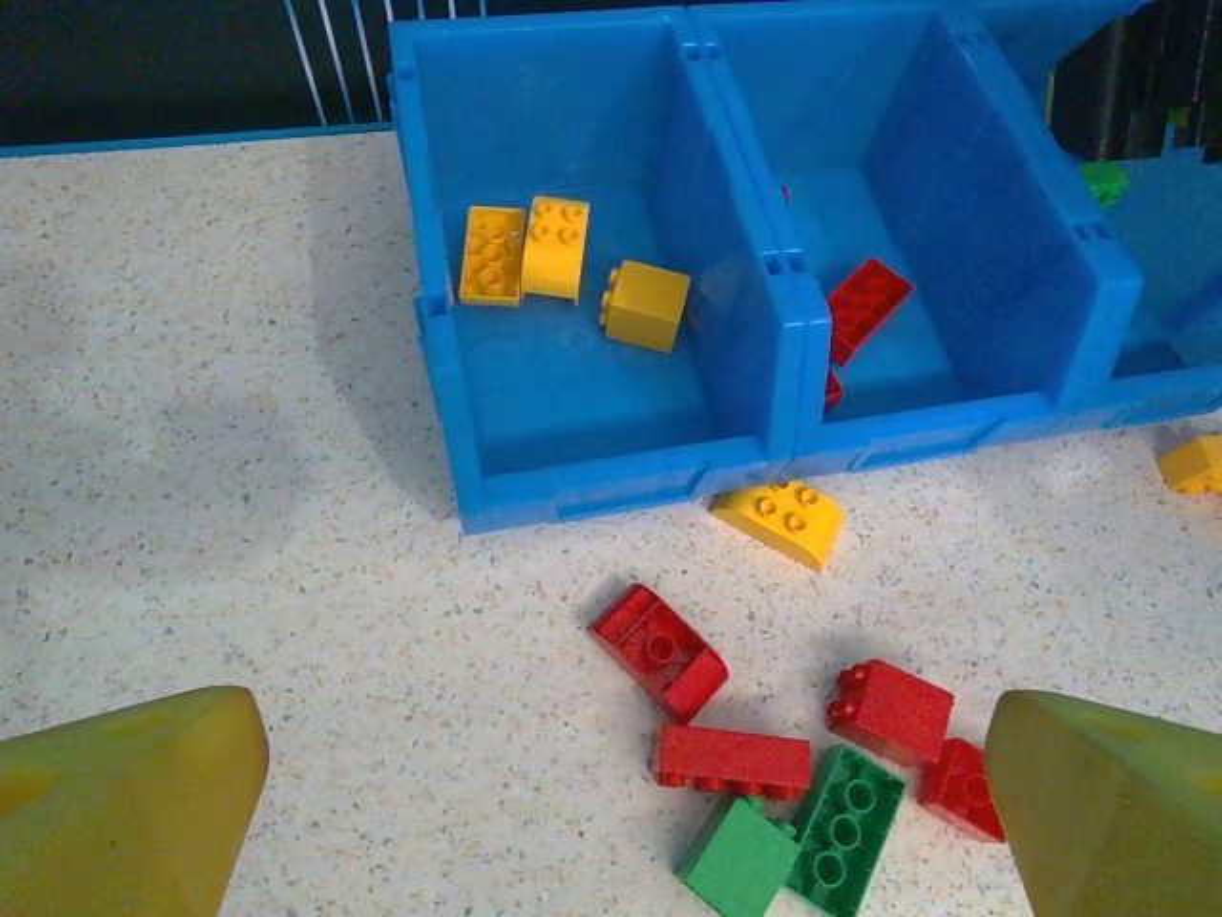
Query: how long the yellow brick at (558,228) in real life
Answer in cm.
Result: The longest visible dimension of the yellow brick at (558,228) is 5.5 cm.
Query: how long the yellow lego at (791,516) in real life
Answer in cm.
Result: The longest visible dimension of the yellow lego at (791,516) is 5.2 cm.
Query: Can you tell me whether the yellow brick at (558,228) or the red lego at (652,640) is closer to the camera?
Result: Of the red lego at (652,640) and the yellow brick at (558,228), the one nearer the lens is the red lego.
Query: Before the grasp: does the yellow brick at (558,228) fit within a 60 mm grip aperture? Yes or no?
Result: Yes.
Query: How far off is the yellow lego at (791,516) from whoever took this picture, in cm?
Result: From the lens, the yellow lego at (791,516) is about 36.9 cm away.
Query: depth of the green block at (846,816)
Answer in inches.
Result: The green block at (846,816) is at a depth of 12.2 in.
